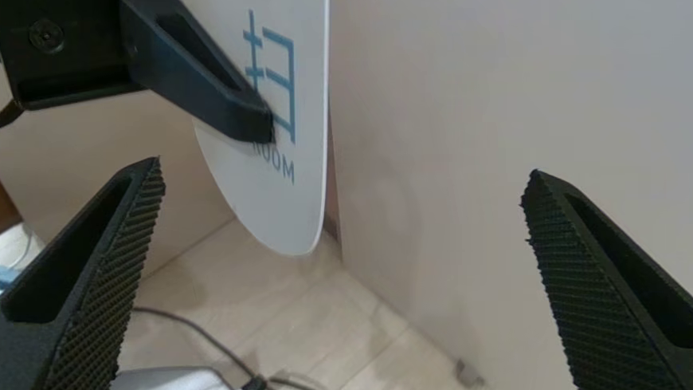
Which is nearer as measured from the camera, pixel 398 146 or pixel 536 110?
pixel 536 110

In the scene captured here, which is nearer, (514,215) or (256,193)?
(256,193)

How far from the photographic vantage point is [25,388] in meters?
0.06

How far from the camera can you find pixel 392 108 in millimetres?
604

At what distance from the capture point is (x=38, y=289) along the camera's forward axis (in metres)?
0.08

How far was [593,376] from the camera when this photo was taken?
0.09m

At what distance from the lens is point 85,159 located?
80.8 centimetres

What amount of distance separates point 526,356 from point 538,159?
350 millimetres

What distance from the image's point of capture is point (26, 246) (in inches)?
45.38

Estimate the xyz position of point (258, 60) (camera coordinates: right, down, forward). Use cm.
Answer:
(-2.1, -3.1, 11.6)

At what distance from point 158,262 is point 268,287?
0.25 m

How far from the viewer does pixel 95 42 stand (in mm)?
152

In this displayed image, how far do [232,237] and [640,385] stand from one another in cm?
106.9

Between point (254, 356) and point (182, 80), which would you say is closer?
point (182, 80)

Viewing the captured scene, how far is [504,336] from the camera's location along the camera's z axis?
2.383 feet

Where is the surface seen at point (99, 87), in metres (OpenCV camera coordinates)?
(-0.083, -0.036, 0.162)

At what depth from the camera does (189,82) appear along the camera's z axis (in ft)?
0.43

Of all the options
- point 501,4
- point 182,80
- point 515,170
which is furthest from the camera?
point 515,170

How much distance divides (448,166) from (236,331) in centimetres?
59.8

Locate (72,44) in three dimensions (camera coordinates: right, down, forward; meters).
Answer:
(-0.084, -0.046, 0.148)

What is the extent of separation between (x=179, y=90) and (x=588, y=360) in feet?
0.38

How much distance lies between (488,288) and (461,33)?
1.158ft

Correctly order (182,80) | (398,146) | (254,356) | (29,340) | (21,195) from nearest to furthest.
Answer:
1. (29,340)
2. (182,80)
3. (398,146)
4. (21,195)
5. (254,356)
